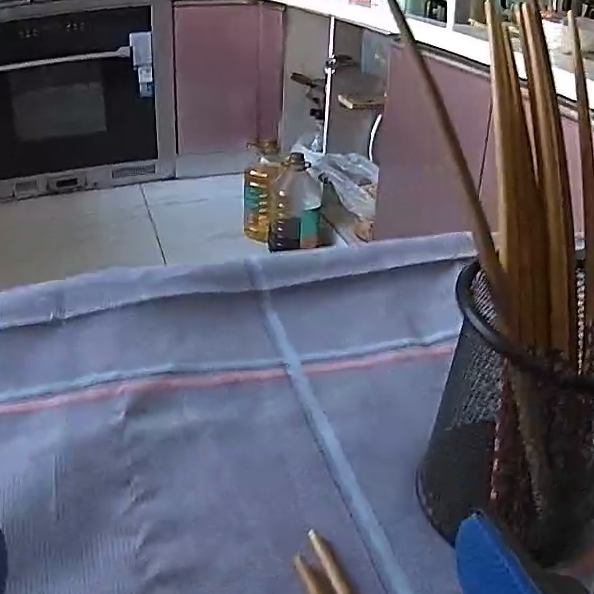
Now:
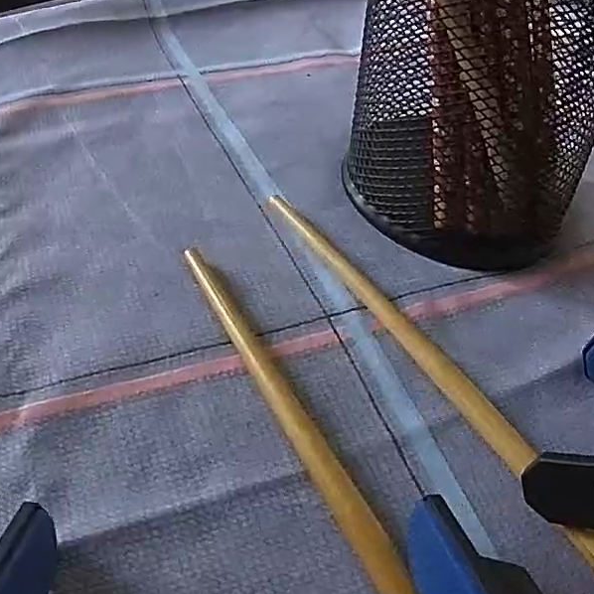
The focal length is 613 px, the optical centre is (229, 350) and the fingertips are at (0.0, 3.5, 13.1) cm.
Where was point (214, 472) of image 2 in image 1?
out of view
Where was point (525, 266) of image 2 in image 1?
[556, 563]
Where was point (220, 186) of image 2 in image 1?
[318, 490]
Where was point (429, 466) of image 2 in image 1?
out of view
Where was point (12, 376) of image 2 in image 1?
out of view
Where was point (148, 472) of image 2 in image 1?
out of view
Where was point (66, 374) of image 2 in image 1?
out of view
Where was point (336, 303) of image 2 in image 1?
out of view
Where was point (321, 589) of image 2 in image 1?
out of view
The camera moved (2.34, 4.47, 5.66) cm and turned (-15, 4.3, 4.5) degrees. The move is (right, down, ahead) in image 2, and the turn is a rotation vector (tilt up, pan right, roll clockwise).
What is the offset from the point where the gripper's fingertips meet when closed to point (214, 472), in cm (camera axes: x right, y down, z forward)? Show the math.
Match in image 1: out of view, so can't triangulate
Depth ≈ 13.4 cm
Right of the camera = (x - centre x) * depth / focal length = (214 - 229) * 13.4 / 613 = -0.3 cm
Down from the camera = (y - centre y) * depth / focal length = (472 - 350) * 13.4 / 613 = 2.7 cm
From the fingertips = (right, down, depth) - fingertips = (-0.3, 2.7, 13.4) - (0.0, 3.5, 13.1) = (-0.3, -0.8, 0.3) cm
Would the fingertips close on that exact spot? maybe
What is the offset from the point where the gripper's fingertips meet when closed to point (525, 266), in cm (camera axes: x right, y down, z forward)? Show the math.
Match in image 1: (556, 563)
Lens distortion: too large to triangulate
Depth ≈ 17.6 cm
Right of the camera ≈ 9.4 cm
Down from the camera ≈ -2.7 cm
From the fingertips = (right, down, depth) - fingertips = (9.4, -2.7, 17.6) - (0.0, 3.5, 13.1) = (9.4, -6.2, 4.5) cm
Would the fingertips close on that exact spot? no
